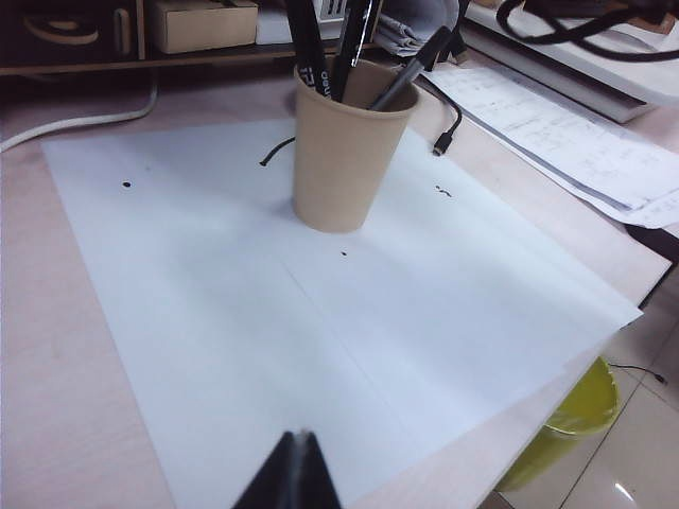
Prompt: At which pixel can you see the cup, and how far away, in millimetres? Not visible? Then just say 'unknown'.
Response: <342, 148>, 271 mm

